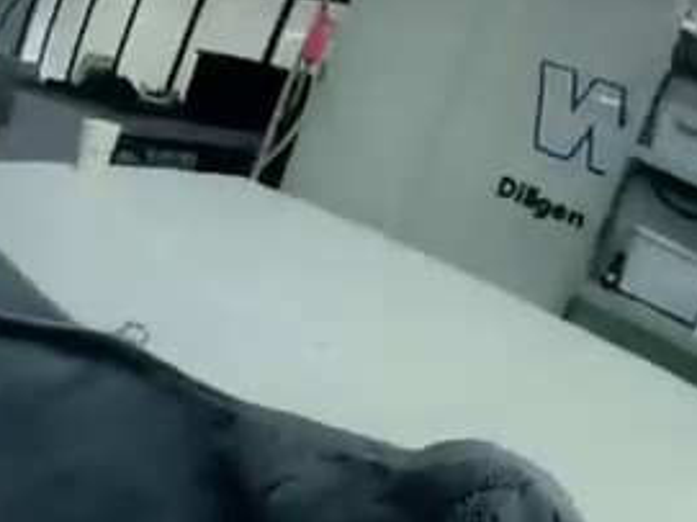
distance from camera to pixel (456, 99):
268 cm.
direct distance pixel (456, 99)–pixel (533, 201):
67 cm.
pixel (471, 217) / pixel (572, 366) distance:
212 cm.
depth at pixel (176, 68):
439 cm.
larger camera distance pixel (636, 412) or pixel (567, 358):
Pixel (567, 358).
